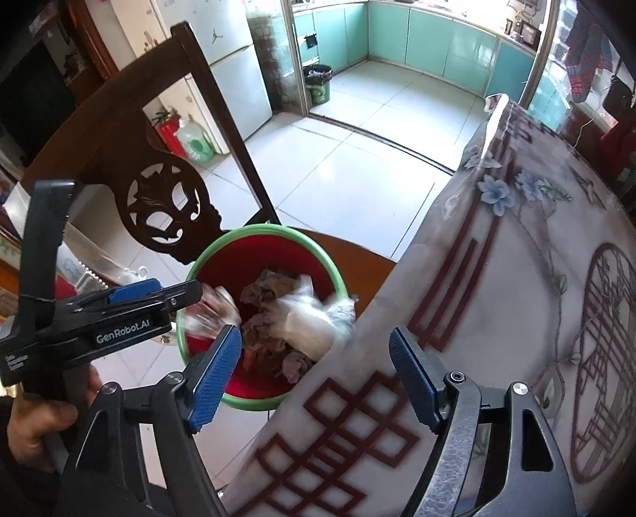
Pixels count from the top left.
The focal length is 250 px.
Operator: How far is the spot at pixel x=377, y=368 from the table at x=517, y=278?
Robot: Looks like 7.1 in.
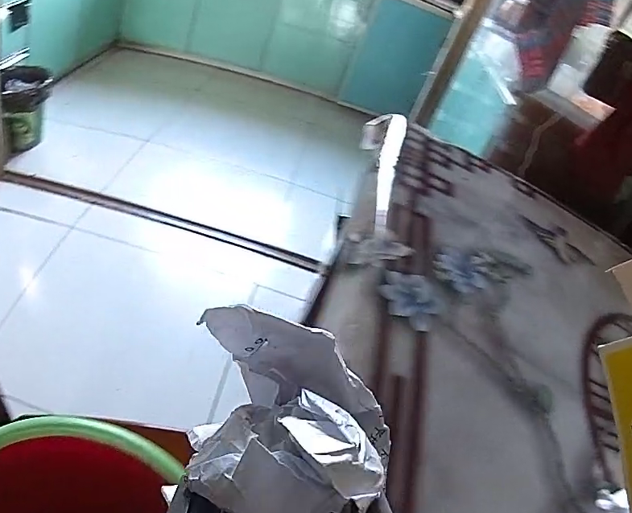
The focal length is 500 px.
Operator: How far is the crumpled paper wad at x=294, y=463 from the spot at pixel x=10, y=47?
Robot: Looks like 82.6 in.
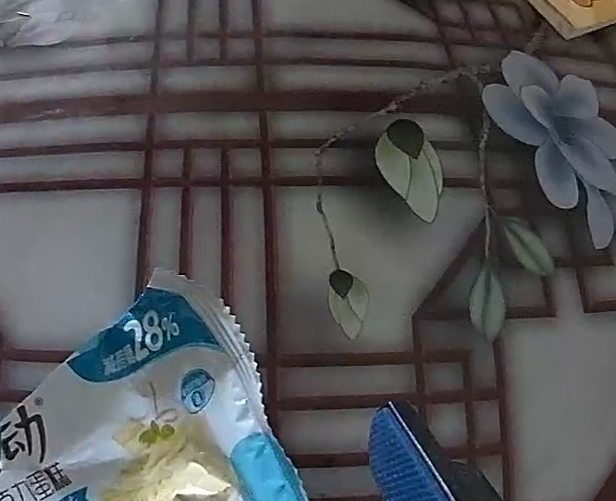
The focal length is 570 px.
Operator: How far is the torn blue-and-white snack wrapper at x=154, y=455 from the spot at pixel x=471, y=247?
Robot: Looks like 5.1 in.
